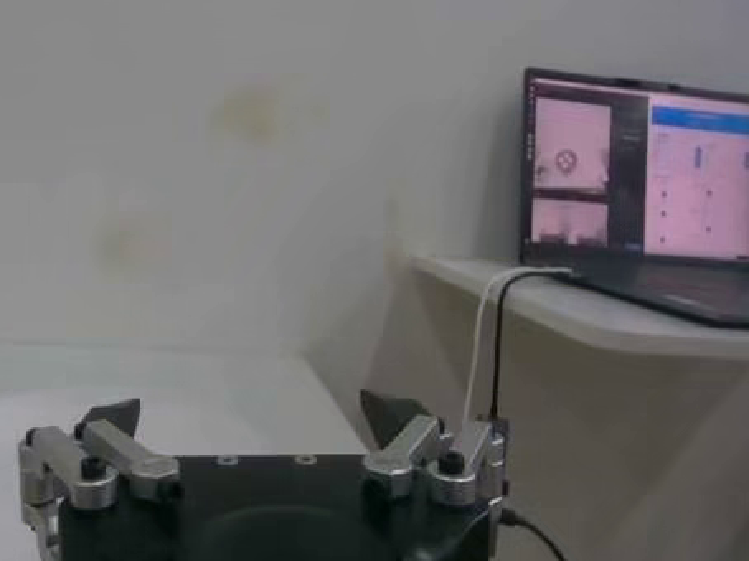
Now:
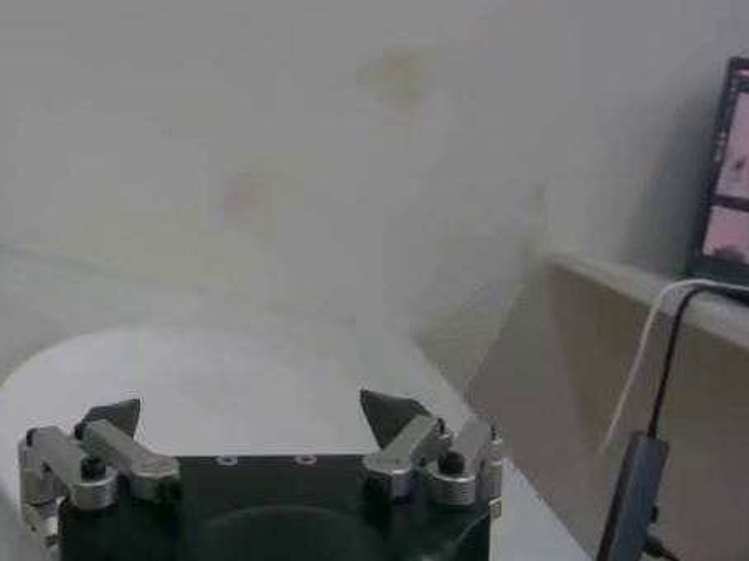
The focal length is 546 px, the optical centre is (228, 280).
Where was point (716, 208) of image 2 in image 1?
[536, 200]
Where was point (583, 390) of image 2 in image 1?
[465, 379]
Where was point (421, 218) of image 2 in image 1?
[289, 243]
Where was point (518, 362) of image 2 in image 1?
[403, 362]
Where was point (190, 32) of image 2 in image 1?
[41, 98]
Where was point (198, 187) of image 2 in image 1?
[72, 243]
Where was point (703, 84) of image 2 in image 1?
[510, 93]
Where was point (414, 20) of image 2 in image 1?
[250, 64]
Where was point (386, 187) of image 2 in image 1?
[252, 219]
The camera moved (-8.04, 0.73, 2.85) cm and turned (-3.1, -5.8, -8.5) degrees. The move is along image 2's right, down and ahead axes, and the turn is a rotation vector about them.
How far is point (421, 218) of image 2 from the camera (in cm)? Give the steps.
Match in image 1: (289, 243)
Lens distortion: small
With the camera's turn undone = (289, 243) rotated by (3.1, 5.8, 8.5) degrees = (353, 226)
Parallax in x = 353 - 421 = -68 px
Pixels from centre = 353 - 228 = 125 px
Depth = (focal length * move right - pixels from centre * move ahead) / parallax = (546 * (-8.04) - 125 * 2.85) / (-68) = (-4389.84 - 356.25) / (-68) = -4746.09 / (-68) = 69.8 cm
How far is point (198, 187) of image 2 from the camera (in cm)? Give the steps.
Match in image 1: (72, 243)
Lens distortion: small
With the camera's turn undone = (72, 243) rotated by (3.1, 5.8, 8.5) degrees = (139, 196)
Parallax in x = 139 - 198 = -59 px
Pixels from centre = 139 - 228 = -89 px
Depth = (focal length * move right - pixels from centre * move ahead) / parallax = (546 * (-8.04) - (-89) * 2.85) / (-59) = (-4389.84 - (-253.65)) / (-59) = -4136.19 / (-59) = 70.1 cm
